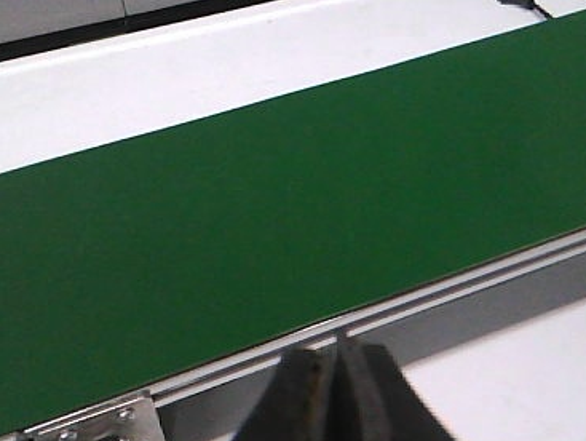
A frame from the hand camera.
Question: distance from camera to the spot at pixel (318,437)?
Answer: 9.3cm

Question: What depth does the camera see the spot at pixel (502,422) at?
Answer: 38.9cm

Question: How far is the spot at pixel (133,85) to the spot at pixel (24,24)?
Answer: 9.2cm

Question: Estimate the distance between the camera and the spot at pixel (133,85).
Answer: 56.2cm

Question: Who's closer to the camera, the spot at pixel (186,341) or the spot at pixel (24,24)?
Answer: The spot at pixel (186,341)

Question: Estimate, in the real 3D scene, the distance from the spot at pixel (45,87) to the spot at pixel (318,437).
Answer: 51.6cm

